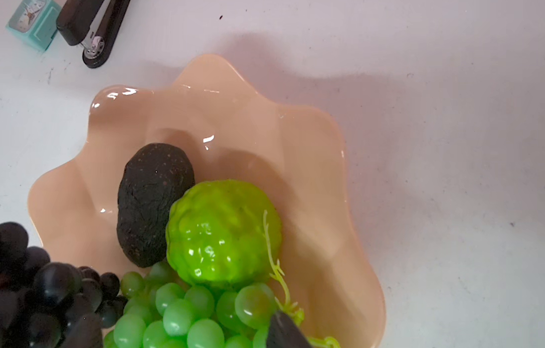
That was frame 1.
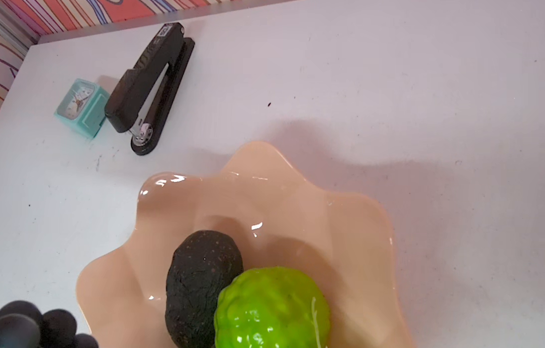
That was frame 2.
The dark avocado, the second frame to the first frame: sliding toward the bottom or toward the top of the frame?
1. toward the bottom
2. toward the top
2.
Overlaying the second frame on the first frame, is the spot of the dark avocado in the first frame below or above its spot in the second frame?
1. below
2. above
2.
